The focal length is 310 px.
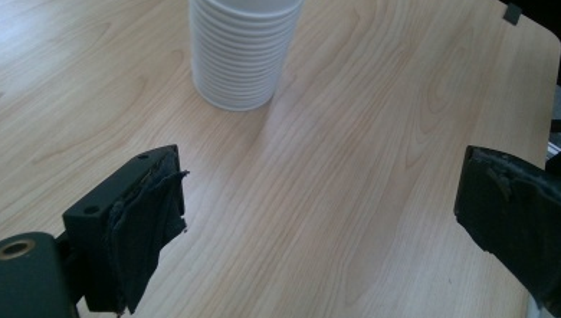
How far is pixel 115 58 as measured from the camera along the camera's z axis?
0.255 meters

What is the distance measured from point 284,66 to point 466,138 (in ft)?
0.624

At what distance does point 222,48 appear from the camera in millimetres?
198

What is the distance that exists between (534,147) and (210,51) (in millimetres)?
333

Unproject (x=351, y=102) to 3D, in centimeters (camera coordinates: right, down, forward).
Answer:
(6.6, -5.2, 28.7)

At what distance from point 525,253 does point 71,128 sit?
257 millimetres

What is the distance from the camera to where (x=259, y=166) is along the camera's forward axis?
0.238 meters

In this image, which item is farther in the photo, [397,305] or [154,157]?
[397,305]

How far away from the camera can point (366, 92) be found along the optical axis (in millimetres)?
296

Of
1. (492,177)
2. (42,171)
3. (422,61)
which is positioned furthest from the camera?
(422,61)

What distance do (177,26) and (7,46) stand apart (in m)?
0.128

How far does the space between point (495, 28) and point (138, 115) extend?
0.448m

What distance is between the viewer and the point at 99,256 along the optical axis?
0.063 m

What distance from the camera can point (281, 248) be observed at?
0.699 ft

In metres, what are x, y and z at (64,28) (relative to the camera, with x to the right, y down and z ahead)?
(-0.179, -0.109, 0.258)

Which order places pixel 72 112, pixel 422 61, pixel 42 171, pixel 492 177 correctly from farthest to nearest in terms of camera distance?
pixel 422 61 > pixel 72 112 > pixel 42 171 > pixel 492 177

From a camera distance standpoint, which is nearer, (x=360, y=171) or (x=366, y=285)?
(x=366, y=285)

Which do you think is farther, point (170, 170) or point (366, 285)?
point (366, 285)

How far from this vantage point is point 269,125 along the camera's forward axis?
10.09 inches

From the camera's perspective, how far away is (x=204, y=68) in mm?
224

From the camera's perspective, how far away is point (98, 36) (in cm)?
26.1

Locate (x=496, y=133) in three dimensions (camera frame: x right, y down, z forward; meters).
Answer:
(0.221, -0.026, 0.311)

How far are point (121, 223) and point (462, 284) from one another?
24.9 centimetres
